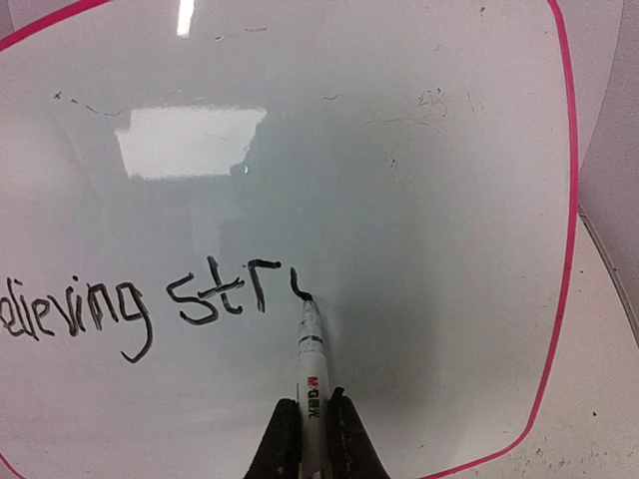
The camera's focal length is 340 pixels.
**Question:** How far would I have to move to get from the spot at (x=433, y=37) to the fresh short curved stroke at (x=294, y=283) in a straight line, in centimeters? A rough figure will do. Don't guess: give "can't see it" if it isn't shown.
**Answer:** About 12 centimetres apart.

**Question:** Does the camera see the spot at (x=77, y=121) from a shorter distance than the spot at (x=123, y=345)? Reply YES or NO.
**Answer:** YES

**Question:** Find how much deeper the spot at (x=519, y=465) is than the white marker at (x=312, y=365) in this image. (Unit: centimeters) A rough figure will do. Don't guess: give "can't see it" if it isn't shown.
**Answer:** I'd say 9 centimetres.

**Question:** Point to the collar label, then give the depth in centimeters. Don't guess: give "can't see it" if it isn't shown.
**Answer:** can't see it

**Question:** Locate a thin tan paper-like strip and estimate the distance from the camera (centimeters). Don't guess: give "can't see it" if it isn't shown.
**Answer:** can't see it

**Question:** Estimate how far from the lens the board at (x=418, y=150) is. (Unit: centimeters) A rough figure will do. Don't guess: give "can't see it" if it isn't shown.
**Answer:** I'd say 14 centimetres.

